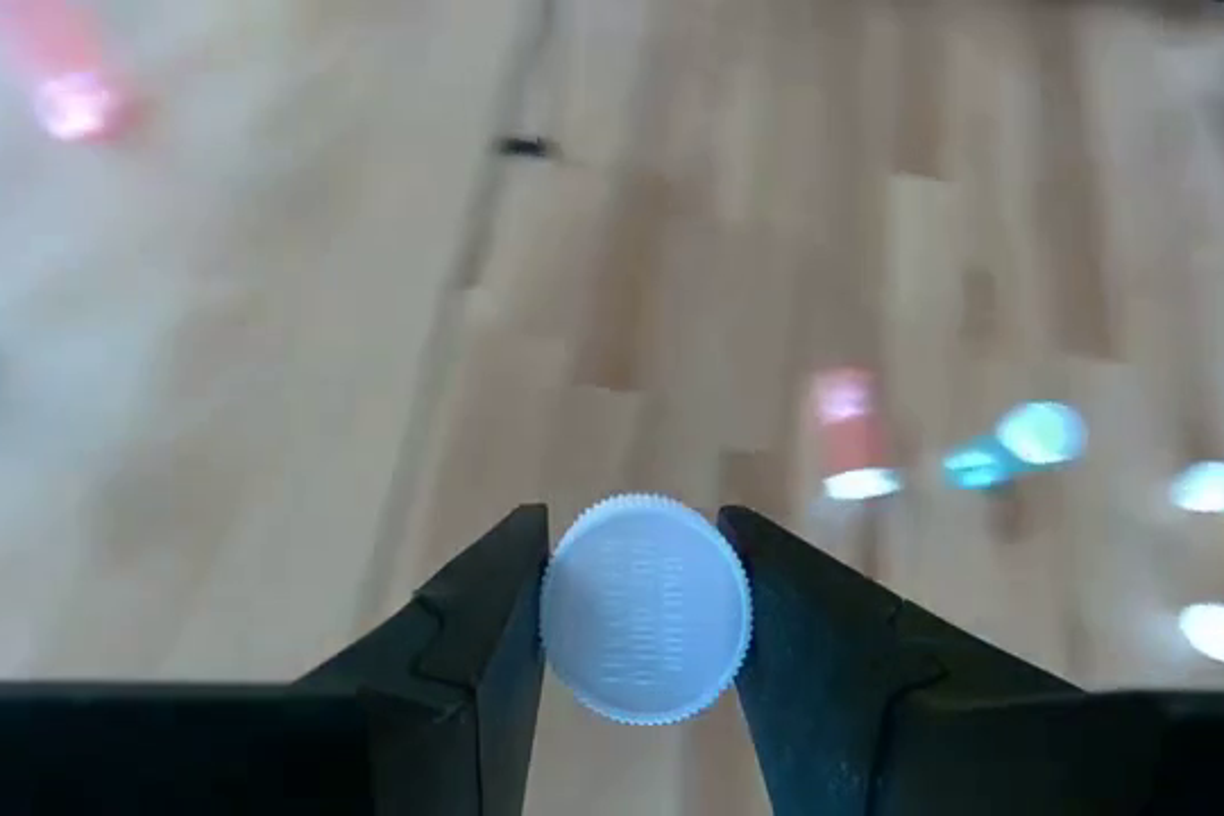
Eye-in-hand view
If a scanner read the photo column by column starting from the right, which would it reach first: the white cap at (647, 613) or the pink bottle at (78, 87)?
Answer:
the white cap
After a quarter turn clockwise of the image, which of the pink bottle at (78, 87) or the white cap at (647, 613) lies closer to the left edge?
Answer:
the white cap
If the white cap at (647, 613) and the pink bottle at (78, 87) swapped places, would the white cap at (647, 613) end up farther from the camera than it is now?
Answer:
yes
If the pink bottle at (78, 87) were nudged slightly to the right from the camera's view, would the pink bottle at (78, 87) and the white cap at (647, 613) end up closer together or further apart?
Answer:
closer together
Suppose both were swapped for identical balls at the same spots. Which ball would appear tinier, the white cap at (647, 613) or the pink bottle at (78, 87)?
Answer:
the pink bottle
